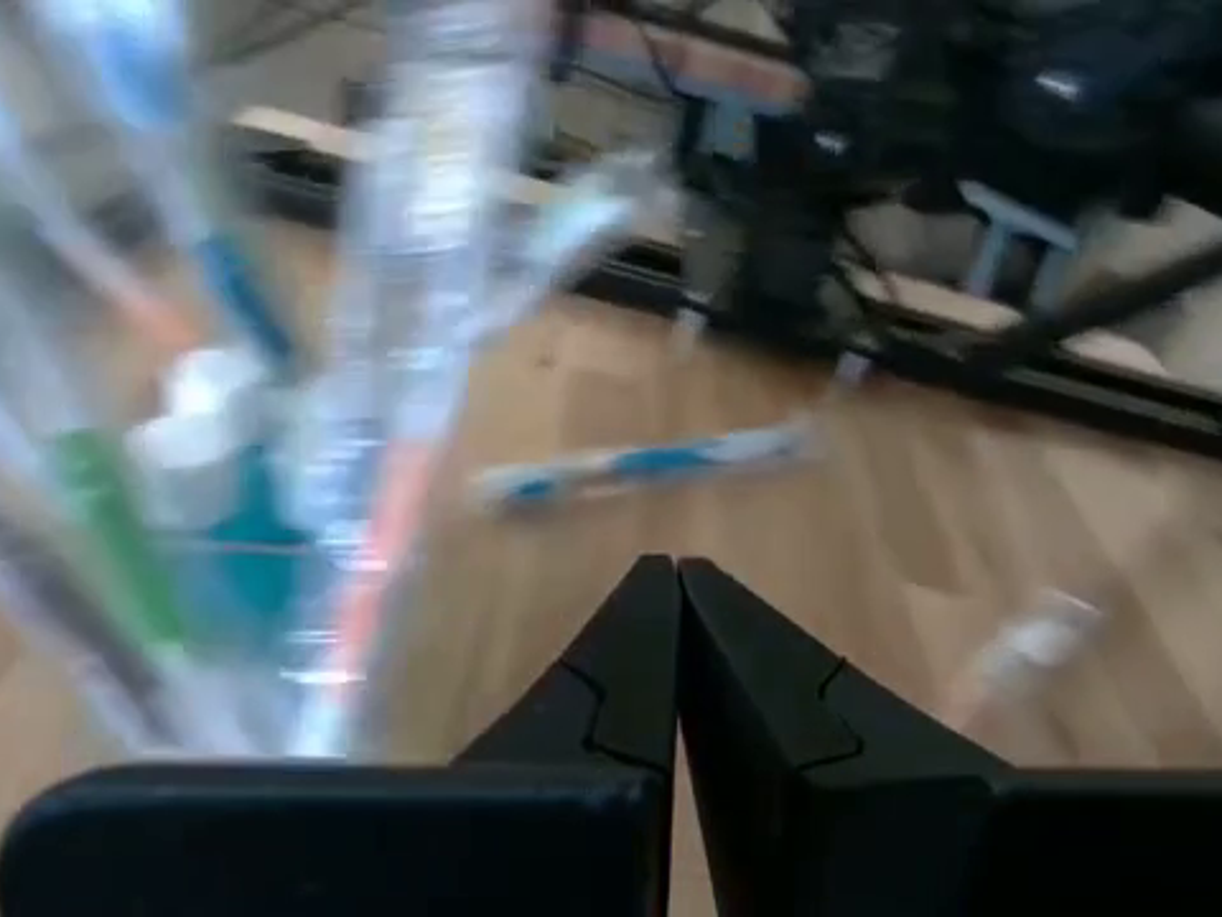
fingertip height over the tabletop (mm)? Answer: The drop is 150 millimeters.
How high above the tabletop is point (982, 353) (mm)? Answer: Its height is 28 millimeters.
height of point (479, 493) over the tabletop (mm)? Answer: Its height is 0 millimeters.
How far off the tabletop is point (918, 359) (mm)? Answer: Its height is 15 millimeters.
